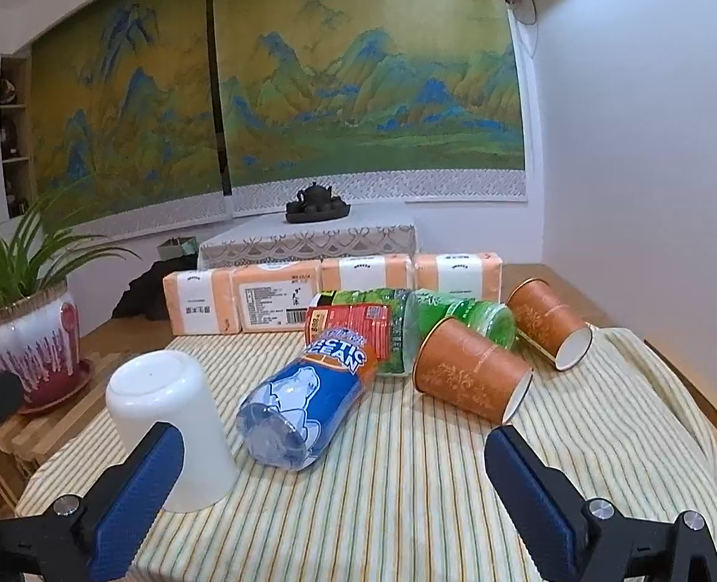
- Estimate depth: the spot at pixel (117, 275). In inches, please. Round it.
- 76 in
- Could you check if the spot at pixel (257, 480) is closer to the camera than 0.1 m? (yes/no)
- No
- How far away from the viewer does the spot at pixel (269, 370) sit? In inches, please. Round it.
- 15 in
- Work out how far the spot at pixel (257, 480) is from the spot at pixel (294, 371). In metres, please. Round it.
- 0.09 m
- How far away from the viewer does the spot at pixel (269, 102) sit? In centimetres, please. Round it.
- 162 cm
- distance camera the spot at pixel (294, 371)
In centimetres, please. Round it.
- 26 cm
